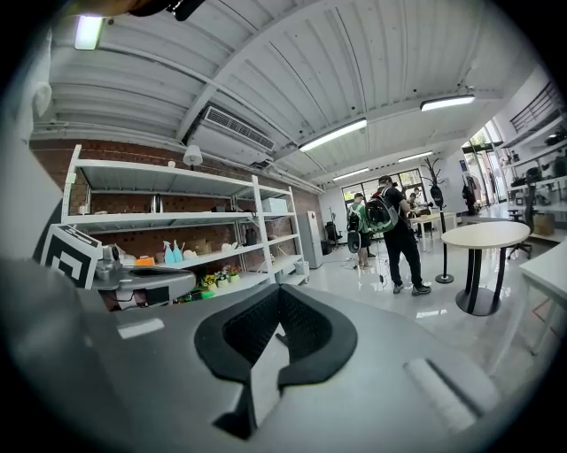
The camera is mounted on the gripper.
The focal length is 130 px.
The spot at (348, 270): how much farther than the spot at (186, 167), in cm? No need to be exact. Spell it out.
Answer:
One hundred one centimetres
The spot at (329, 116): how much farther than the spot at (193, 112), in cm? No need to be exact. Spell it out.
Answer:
Sixty-nine centimetres
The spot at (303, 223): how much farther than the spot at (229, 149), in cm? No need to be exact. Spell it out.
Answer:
One hundred forty-two centimetres
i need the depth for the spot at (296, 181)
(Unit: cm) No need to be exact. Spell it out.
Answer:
Three hundred seventy-one centimetres
